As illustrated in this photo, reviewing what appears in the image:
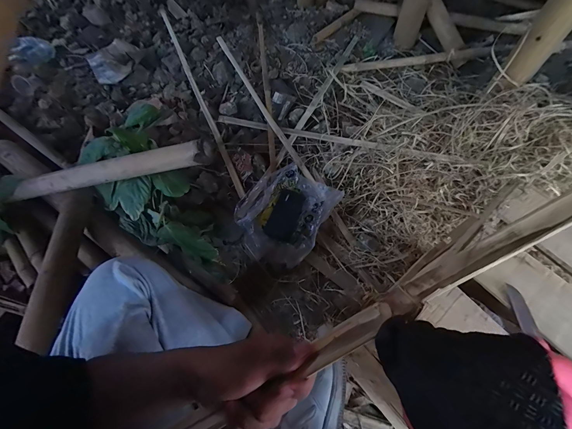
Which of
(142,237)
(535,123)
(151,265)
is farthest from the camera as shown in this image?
(535,123)

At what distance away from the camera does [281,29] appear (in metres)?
1.170

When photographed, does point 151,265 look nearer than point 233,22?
Yes

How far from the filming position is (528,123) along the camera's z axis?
0.741 m

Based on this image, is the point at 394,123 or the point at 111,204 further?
the point at 394,123

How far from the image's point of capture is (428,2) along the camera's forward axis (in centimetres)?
100.5

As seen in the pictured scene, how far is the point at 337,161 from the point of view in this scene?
90.4cm

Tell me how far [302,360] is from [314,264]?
496 mm

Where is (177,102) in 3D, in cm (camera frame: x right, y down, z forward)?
(-42.5, -43.7, 103.4)

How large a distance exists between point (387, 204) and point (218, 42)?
0.963 m

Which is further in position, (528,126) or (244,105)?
(244,105)

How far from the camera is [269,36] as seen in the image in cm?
114.1

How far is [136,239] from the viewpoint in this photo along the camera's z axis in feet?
2.129

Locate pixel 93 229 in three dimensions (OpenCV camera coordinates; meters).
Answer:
(-0.512, 0.041, 0.703)

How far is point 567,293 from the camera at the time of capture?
0.344m

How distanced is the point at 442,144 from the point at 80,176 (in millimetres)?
1023

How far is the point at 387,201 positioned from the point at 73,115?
45.58 inches

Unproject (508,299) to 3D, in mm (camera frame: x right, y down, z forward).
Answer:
(283, 109, 337)

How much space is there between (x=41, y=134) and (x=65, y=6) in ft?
2.975

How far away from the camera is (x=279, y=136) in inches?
36.10

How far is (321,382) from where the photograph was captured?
1.496 ft

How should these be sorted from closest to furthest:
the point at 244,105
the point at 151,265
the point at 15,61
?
the point at 151,265
the point at 244,105
the point at 15,61

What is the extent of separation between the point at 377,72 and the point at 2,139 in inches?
54.35
